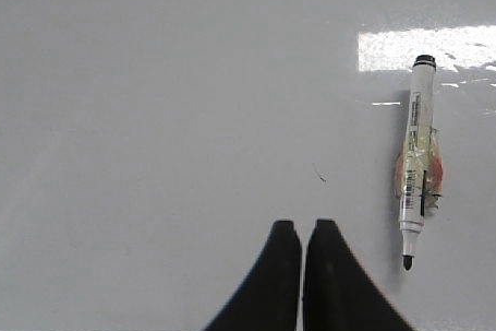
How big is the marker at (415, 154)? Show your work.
Actual size ≈ 13.6 cm
Endpoints: (408, 269), (423, 54)
Apparent size = √((423 − 408)² + (269 − 54)²) = 216 px
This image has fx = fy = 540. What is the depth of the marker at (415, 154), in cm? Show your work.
Depth = focal length × actual size ÷ apparent size = 540 × 13.6 ÷ 216 = 34.0 cm
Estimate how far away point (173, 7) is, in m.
0.40
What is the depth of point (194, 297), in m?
0.32
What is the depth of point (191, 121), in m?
0.36
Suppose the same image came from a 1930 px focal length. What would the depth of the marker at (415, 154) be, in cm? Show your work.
Depth = focal length × actual size ÷ apparent size = 1930 × 13.6 ÷ 216 = 121.5 cm
